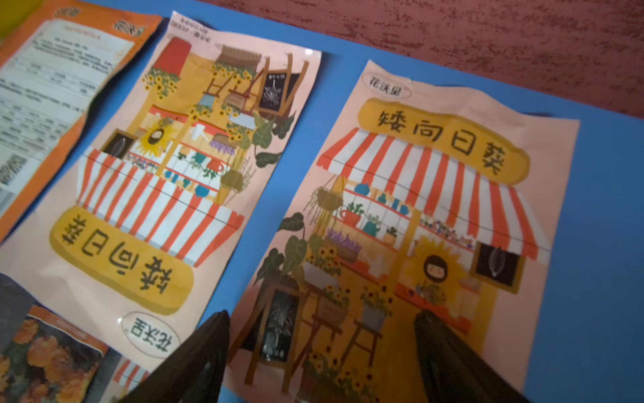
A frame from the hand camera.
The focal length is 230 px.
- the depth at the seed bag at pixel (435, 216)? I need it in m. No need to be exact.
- 0.11 metres
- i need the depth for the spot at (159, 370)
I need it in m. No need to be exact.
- 0.06 metres
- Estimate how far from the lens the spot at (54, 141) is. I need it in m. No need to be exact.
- 0.14 metres
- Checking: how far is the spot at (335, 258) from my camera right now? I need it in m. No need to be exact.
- 0.10 metres
